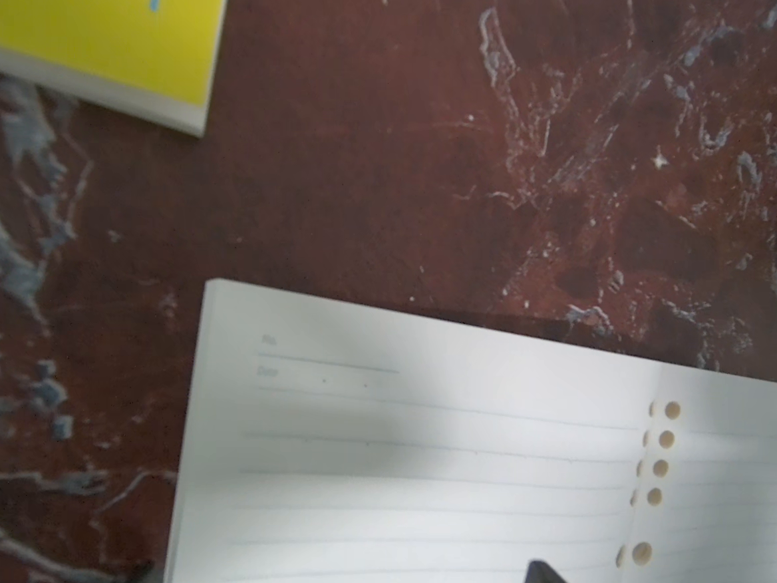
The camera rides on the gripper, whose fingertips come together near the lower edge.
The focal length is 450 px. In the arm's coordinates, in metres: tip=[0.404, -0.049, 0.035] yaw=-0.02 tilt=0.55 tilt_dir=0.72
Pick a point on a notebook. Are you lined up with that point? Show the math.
Notebook: pixel (396, 482)
Going straight down, the gripper lands at: (315, 539)
Offset right in the picture ≈ 0.023 m
Offset up in the picture ≈ 0.010 m
Picture right, in the arm's axes = (cos(yaw), sin(yaw)) = (cos(-0.02), sin(-0.02)) = (1.000, -0.020)
Picture up, in the arm's axes = (-sin(yaw), cos(yaw)) = (0.020, 1.000)
Move = offset right × picture right + offset up × picture up = 0.023 × (1.000, -0.020) + 0.010 × (0.020, 1.000) = (0.023, 0.010) m
Goal = tip + move = (0.404, -0.049) + (0.023, 0.010) = (0.427, -0.039) m
Distance to move = √(0.023² + 0.010²) = 0.025 m
Lined up (within 0.02 m)? 0.025 ≥ 0.02, so no
